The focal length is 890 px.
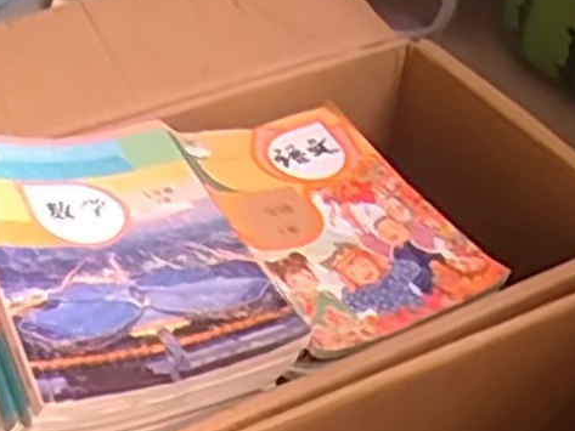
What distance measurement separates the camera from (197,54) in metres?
0.80

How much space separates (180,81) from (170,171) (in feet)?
0.36

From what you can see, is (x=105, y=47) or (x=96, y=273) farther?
(x=105, y=47)

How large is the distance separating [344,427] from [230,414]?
8.8 cm

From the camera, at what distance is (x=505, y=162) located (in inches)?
32.74

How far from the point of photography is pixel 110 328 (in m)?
0.56

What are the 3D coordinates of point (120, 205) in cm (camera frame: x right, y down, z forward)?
(-12.5, -0.7, 66.3)

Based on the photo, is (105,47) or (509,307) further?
(105,47)

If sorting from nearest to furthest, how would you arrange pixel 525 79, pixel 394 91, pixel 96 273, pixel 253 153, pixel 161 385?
pixel 161 385 < pixel 96 273 < pixel 253 153 < pixel 394 91 < pixel 525 79

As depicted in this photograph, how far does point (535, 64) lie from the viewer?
1.34 meters

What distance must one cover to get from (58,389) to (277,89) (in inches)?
16.13

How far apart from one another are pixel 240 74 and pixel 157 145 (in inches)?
4.69

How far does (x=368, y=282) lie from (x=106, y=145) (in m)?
0.24

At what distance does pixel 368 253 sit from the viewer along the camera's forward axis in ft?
2.34

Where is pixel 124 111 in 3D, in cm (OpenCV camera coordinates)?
(-14.1, -9.1, 76.5)

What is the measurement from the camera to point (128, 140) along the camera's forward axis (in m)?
0.73

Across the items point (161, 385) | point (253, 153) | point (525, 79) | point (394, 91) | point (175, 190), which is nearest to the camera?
point (161, 385)

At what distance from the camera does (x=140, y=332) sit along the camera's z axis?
57.0 centimetres

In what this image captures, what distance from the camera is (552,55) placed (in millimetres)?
1280

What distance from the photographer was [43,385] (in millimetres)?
506

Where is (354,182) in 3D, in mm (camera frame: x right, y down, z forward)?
(58, -29, 782)

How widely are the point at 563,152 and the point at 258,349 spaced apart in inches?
13.41

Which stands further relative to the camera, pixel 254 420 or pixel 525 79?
pixel 525 79
